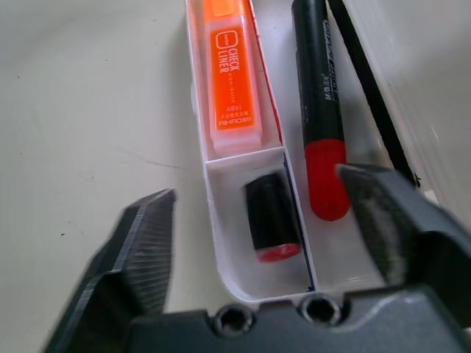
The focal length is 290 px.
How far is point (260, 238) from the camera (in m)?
0.123
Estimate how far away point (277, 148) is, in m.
0.133
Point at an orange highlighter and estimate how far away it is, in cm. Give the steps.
Location: (234, 109)
Endpoints: (207, 78), (255, 76)
Apparent size = √((255 − 207)² + (78 − 76)²) = 48 px
Real size ≈ 2.4 cm
Distance = focal length × real size / apparent size = 290 × 2.4 / 48 = 14.5 cm
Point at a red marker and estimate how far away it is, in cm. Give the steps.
Location: (322, 130)
Endpoints: (301, 111), (339, 108)
Apparent size = √((339 − 301)² + (111 − 108)²) = 38 px
Real size ≈ 1.7 cm
Distance = focal length × real size / apparent size = 290 × 1.7 / 38 = 13.0 cm
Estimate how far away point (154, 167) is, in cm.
14.8
